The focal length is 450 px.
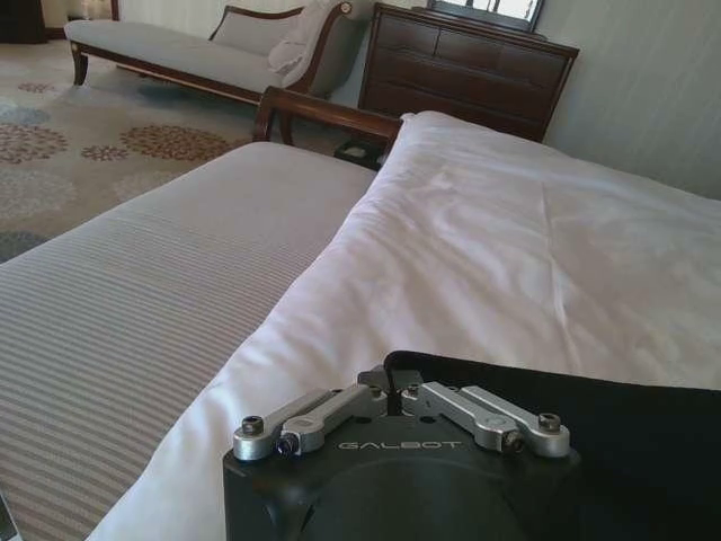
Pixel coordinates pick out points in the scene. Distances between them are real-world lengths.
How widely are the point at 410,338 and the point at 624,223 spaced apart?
603 mm

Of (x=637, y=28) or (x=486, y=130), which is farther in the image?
(x=637, y=28)

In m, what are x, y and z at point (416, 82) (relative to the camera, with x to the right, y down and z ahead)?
(0.325, -1.158, 2.639)

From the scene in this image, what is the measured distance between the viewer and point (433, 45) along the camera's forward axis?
2.524 metres

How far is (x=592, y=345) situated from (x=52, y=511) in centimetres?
54.2

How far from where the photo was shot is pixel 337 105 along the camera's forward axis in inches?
54.95

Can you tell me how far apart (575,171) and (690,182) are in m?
2.532

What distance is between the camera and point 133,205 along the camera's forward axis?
899mm

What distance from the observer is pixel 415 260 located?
22.71 inches

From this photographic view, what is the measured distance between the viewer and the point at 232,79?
2679mm

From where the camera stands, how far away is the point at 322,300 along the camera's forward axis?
46.0 cm

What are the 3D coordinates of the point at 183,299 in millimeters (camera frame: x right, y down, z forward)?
(-273, 34, 676)

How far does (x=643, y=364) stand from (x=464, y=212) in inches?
14.23

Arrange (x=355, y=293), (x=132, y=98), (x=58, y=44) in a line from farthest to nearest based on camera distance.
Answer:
(x=58, y=44) → (x=132, y=98) → (x=355, y=293)

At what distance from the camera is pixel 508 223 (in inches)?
27.97

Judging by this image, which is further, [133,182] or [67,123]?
[67,123]

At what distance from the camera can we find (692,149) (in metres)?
2.837

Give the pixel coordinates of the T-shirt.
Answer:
(632, 441)
